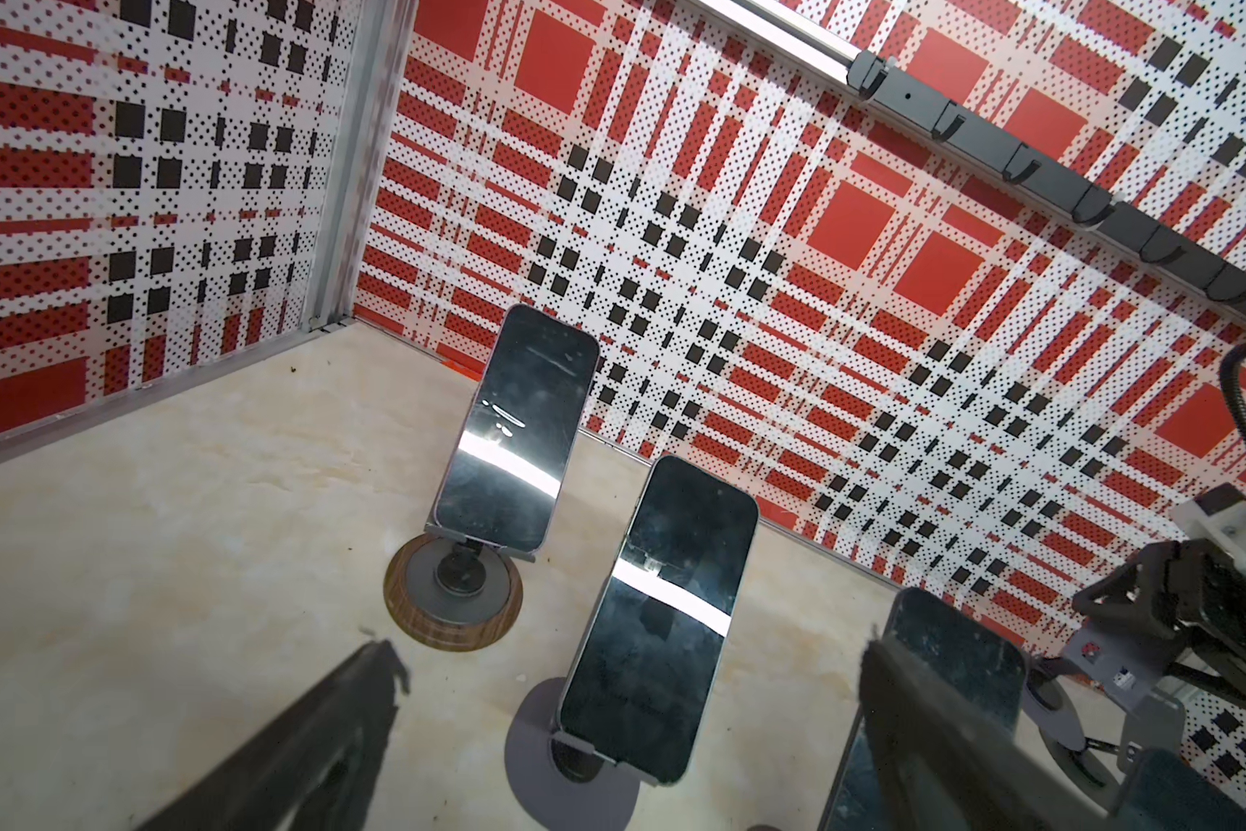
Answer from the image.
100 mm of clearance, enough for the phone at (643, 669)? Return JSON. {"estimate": true}
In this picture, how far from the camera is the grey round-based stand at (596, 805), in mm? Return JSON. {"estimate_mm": 271}
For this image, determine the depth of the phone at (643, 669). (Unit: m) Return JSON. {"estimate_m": 0.252}
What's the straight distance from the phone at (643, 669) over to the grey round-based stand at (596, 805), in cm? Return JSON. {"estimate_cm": 8.6}
